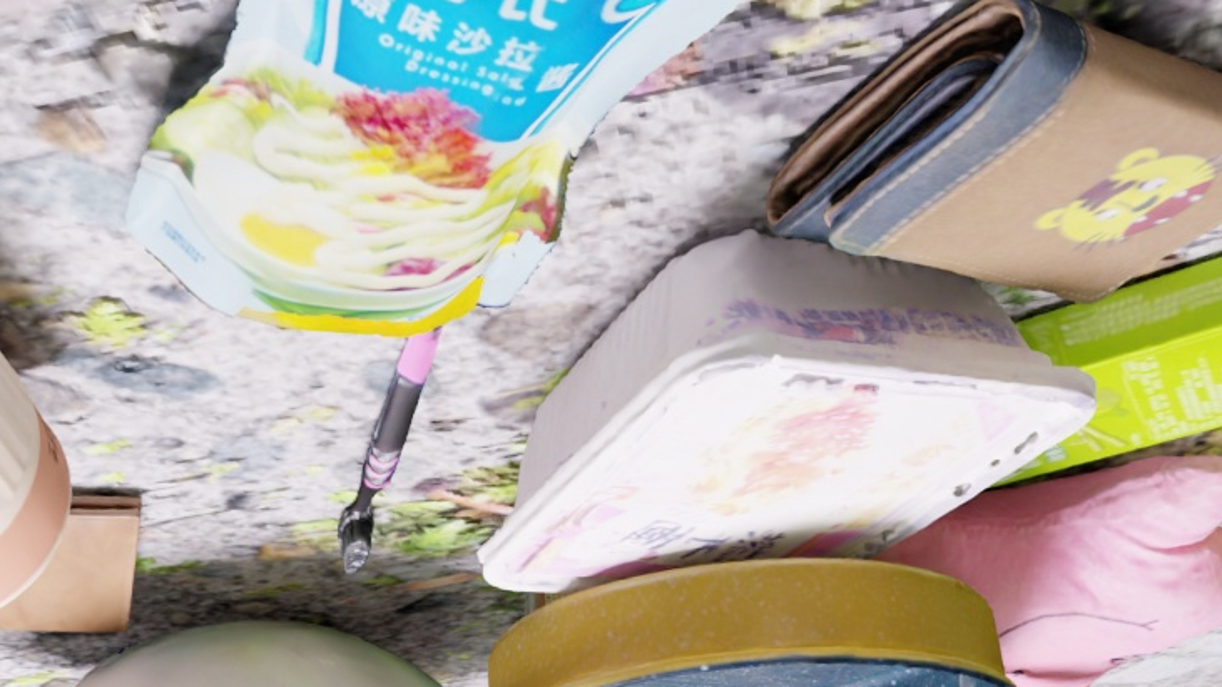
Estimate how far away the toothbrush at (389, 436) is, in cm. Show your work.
Edge pixels: (425, 331), (344, 569)
Physical size across the view ≈ 8.9 cm
Size in the image = √((425 − 344)² + (569 − 331)²) = 251 px
Focal length ≈ 1530 px
Distance from the camera = focal length × physical size ÷ size in the image = 1530 × 8.9 ÷ 251 = 54.3 cm
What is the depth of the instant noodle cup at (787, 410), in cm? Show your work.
Edge pixels: (522, 457), (1095, 387)
Physical size across the view ≈ 18.5 cm
Size in the image = √((1095 − 522)² + (457 − 387)²) = 577 px
Distance from the camera = focal length × physical size ÷ size in the image = 1530 × 18.5 ÷ 577 = 49.1 cm
